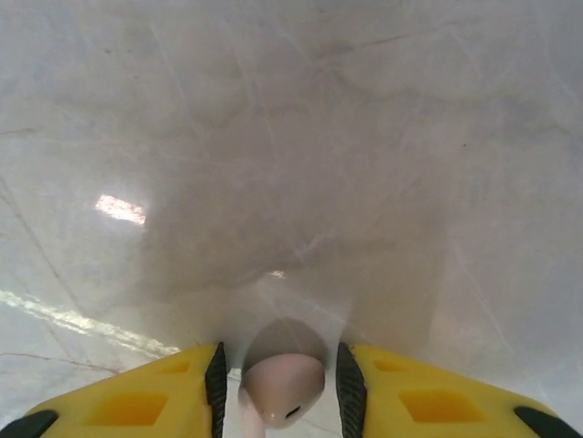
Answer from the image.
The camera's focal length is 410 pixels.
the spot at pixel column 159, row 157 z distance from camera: 7 cm.
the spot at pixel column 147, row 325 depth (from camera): 9 cm.
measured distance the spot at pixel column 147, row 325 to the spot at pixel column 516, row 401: 7 cm.
